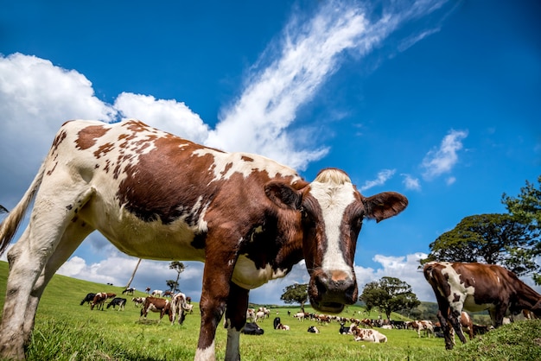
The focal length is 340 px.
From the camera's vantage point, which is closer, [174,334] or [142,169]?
[142,169]

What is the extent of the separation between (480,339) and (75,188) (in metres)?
8.85

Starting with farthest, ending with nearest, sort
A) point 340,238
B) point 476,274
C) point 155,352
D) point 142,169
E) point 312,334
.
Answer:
1. point 312,334
2. point 476,274
3. point 155,352
4. point 142,169
5. point 340,238

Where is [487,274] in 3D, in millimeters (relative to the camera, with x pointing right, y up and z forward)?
(9035, -3898, 14328)

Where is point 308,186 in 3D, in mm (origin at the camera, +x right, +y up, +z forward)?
(465, -78, 4164)

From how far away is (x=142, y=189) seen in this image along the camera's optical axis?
4328mm

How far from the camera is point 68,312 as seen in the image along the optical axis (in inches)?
1052

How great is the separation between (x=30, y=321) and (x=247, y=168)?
3.33m

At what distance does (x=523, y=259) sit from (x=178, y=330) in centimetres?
3135

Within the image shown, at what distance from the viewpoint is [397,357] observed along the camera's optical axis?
7.60m

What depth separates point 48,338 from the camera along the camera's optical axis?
4.23 meters

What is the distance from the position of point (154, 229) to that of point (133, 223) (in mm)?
305

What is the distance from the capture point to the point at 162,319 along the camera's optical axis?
2914cm

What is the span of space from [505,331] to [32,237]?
9738 millimetres

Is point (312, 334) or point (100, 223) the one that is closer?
point (100, 223)

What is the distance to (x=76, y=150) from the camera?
4914mm

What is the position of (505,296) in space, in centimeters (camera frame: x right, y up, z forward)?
(965, -478, 1417)

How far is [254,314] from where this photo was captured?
1829 inches

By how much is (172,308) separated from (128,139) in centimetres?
2481

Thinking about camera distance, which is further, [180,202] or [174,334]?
[174,334]

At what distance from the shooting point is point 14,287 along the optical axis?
3963mm

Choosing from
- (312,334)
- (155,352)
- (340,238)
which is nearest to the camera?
(340,238)

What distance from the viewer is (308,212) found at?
3977 millimetres
